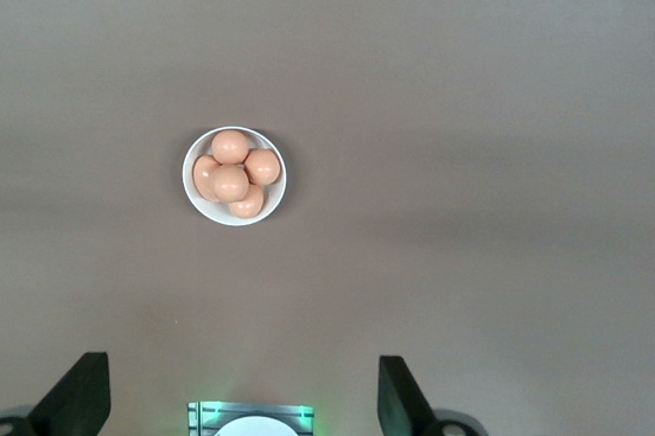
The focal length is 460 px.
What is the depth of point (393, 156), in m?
0.561
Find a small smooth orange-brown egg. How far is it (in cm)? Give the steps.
Pixel: (229, 178)
Edges: (230, 165), (230, 202)
Apparent size = 202 - 165 = 37 px
True size ≈ 4.0 cm
Distance = focal length · true size / apparent size = 460 · 4.0 / 37 = 49.7 cm
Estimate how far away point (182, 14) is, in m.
0.508
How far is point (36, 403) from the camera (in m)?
0.715
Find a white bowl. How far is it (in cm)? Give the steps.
Pixel: (216, 211)
Edges: (183, 175), (285, 175)
Apparent size = 285 - 183 = 102 px
True size ≈ 11.9 cm
Distance = focal length · true size / apparent size = 460 · 11.9 / 102 = 53.7 cm
